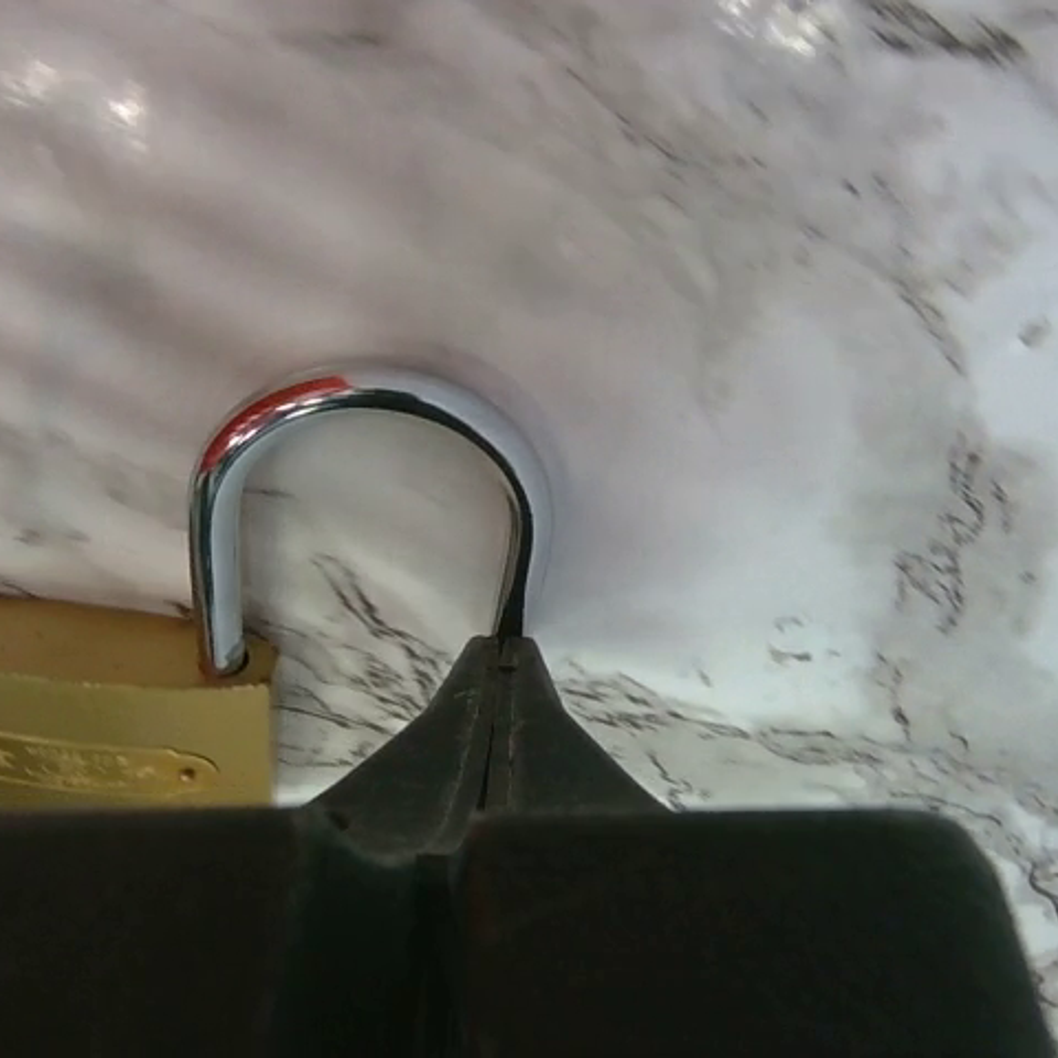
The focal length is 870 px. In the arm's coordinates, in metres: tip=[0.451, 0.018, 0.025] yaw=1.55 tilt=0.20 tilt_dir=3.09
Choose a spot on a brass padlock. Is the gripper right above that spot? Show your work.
Brass padlock: at (31, 704)
Spot straight below the gripper: (504, 618)
Offset right in the image ≈ -0.079 m
Offset up in the image ≈ -0.003 m
Image right, in the arm's axes = (cos(yaw), sin(yaw)) = (cos(1.55), sin(1.55)) = (0.021, 1.000)
Image up, in the arm's axes = (-sin(yaw), cos(yaw)) = (-1.000, 0.021)
Move = offset right × image right + offset up × image up = -0.079 × (0.021, 1.000) + (-0.003) × (-1.000, 0.021) = (0.001, -0.079) m
New position = tip + move = (0.451, 0.018) + (0.001, -0.079) = (0.452, -0.061) m
Distance to move = √(0.001² + (-0.079)²) = 0.079 m
Lined up (within 0.02 m)? 0.079 ≥ 0.02, so no
